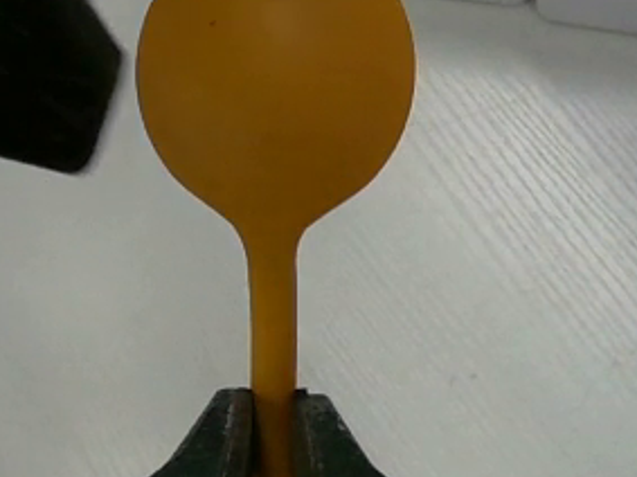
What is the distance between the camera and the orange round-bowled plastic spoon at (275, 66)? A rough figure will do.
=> about 13 cm
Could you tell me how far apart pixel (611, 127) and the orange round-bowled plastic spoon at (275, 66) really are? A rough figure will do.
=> about 27 cm
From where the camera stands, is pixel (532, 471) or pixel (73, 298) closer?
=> pixel (532, 471)
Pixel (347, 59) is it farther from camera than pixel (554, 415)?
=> no
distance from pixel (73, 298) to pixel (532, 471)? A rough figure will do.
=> about 21 cm
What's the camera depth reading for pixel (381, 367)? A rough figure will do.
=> about 36 cm
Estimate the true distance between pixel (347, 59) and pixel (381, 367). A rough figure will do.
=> about 24 cm
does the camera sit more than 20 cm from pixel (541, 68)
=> yes
